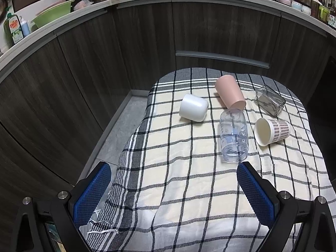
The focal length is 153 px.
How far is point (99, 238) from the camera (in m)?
0.189
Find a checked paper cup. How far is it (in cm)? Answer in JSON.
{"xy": [272, 131], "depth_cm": 30.5}
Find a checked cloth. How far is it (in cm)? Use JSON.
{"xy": [188, 189], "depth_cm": 29.4}
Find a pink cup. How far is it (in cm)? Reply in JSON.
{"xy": [230, 95], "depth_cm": 41.1}
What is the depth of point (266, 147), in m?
0.344
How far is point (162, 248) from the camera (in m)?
0.207
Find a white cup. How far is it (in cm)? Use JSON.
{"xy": [194, 108], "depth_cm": 37.8}
